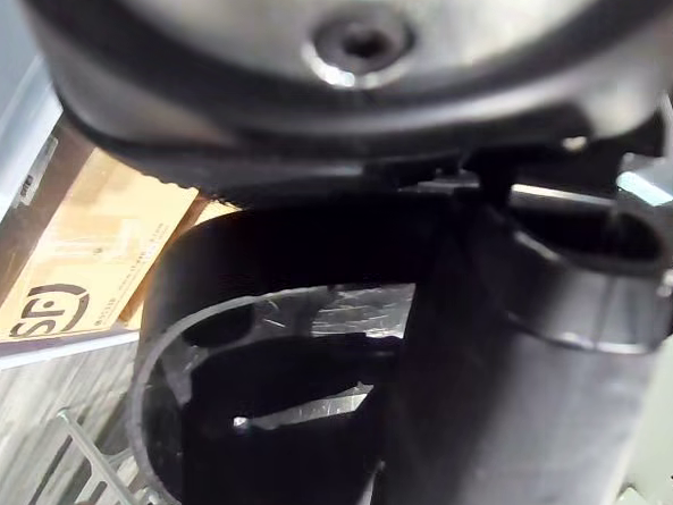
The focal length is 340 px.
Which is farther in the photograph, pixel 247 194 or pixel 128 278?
pixel 128 278

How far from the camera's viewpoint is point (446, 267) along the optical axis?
0.060 metres

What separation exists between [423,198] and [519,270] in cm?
3.3

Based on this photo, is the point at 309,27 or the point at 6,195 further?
the point at 6,195

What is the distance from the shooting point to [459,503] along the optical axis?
5.7cm

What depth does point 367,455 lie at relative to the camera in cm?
13.6

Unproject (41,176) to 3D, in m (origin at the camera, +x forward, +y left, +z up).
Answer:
(0.327, 0.275, 0.070)

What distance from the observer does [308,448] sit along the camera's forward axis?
0.475 ft

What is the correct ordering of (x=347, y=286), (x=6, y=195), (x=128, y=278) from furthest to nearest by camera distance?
(x=128, y=278) > (x=6, y=195) > (x=347, y=286)

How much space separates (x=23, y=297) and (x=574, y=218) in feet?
1.579

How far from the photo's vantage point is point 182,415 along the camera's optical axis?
0.140 m

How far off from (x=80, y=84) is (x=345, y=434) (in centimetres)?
14.2

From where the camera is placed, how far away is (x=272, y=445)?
0.146 m

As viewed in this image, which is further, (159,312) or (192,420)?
(192,420)

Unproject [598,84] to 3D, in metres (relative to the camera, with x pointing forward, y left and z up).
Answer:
(0.042, -0.032, 0.021)

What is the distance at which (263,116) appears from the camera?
48mm

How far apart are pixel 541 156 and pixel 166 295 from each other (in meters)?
0.103

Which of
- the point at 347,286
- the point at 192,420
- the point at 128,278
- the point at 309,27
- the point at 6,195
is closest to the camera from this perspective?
the point at 309,27

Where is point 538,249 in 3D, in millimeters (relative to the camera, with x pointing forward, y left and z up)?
(46, -28, 0)

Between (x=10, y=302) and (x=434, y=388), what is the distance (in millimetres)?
461

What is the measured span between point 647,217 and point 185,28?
0.212 ft

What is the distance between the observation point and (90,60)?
0.045 meters

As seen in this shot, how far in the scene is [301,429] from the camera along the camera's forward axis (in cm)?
14.7
